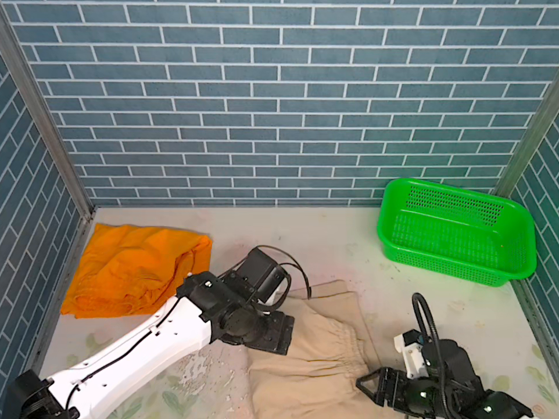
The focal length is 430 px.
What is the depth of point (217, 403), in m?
0.88
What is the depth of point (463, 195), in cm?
117.6
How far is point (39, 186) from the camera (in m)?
1.06
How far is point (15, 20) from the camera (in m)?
0.88
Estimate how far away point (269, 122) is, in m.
1.07
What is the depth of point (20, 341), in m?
0.97
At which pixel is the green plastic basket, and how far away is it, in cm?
(469, 236), 118.0 cm
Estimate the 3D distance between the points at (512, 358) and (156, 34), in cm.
105.0
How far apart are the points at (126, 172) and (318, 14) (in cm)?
65.4
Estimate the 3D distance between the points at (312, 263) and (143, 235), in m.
0.45
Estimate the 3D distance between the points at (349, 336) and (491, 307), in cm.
39.4
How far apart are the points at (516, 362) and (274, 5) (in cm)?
91.8
